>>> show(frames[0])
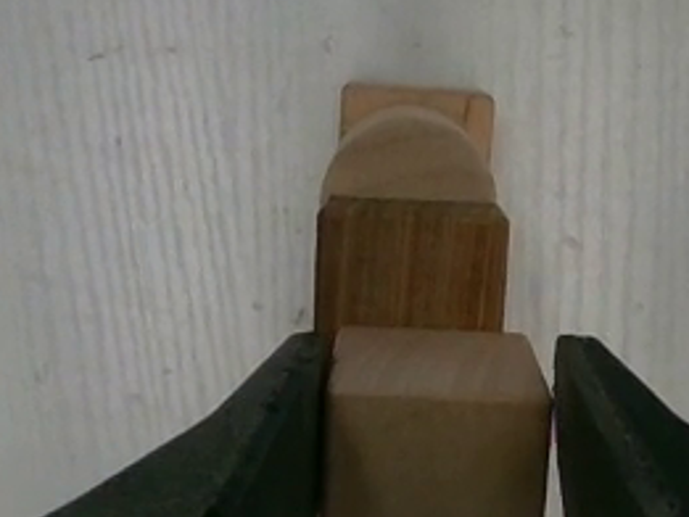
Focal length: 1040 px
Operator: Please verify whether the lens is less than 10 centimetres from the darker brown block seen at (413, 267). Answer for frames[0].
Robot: no
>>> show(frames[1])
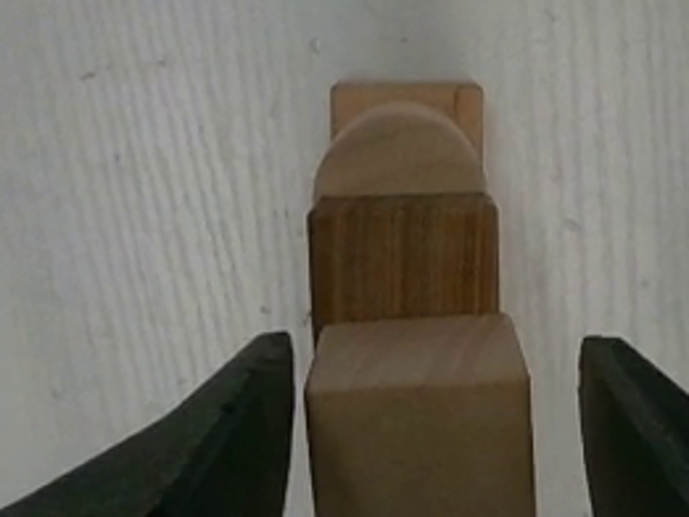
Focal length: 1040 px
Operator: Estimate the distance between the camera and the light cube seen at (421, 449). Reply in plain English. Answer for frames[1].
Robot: The depth is 13.5 centimetres.
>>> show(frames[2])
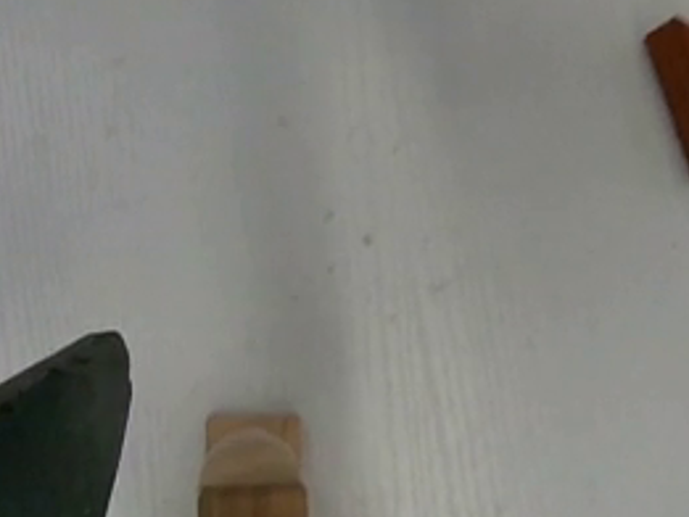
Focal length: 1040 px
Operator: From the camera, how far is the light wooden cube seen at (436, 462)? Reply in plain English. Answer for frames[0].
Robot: Maybe 13.0 centimetres.
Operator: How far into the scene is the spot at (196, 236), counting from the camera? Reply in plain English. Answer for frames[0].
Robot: About 21.9 centimetres.
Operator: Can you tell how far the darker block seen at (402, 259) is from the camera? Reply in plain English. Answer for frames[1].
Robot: Depth: 16.3 centimetres.
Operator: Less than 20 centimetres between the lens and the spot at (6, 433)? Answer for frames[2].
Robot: yes
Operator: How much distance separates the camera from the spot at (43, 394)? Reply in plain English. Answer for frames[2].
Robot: 12.4 centimetres or so.
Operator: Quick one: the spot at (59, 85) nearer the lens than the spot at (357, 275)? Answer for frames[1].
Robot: no
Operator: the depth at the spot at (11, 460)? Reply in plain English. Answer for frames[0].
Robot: 23.1 centimetres, roughly.
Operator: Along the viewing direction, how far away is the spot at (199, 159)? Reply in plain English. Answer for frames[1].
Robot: Estimated at 21.8 centimetres.
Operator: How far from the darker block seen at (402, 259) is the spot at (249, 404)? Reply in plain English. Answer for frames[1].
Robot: It comes to 5.1 centimetres.
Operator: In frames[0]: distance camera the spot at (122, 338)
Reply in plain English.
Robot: Approximately 22.5 centimetres.
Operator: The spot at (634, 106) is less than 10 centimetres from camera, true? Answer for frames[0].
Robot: no
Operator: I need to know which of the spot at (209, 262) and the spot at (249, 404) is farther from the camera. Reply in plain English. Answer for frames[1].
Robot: The spot at (209, 262), I'd say.
